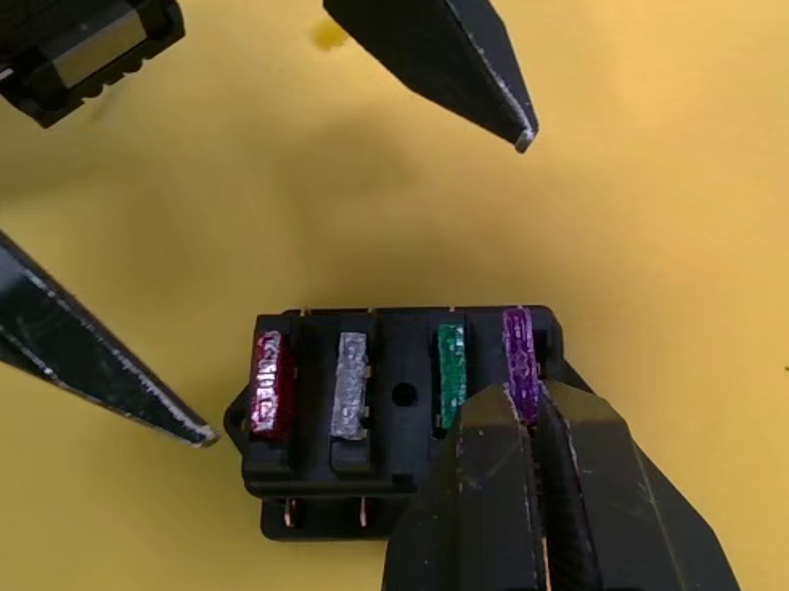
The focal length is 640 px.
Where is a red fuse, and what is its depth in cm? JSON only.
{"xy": [270, 358], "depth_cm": 12.7}
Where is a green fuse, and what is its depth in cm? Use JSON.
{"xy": [449, 334], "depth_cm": 13.4}
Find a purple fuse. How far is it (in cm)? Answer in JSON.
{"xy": [524, 383], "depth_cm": 9.9}
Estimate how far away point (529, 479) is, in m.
0.070
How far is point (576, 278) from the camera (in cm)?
15.3
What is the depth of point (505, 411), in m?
0.081
